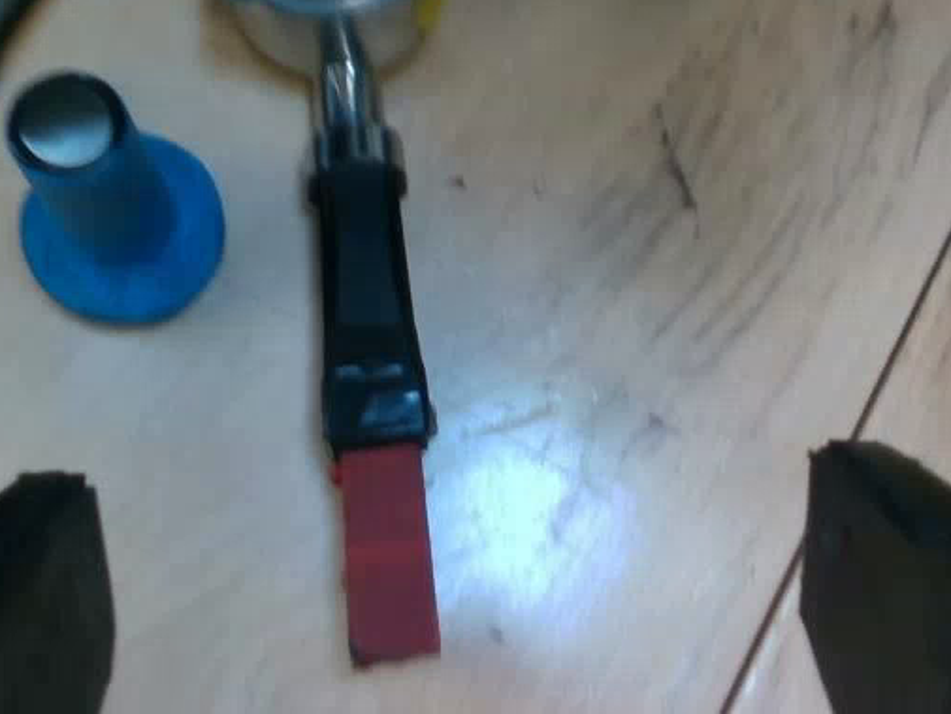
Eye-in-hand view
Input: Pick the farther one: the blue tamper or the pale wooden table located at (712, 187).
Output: pale wooden table
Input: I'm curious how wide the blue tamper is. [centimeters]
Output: 4.8
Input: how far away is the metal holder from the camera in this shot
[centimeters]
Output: 27.8
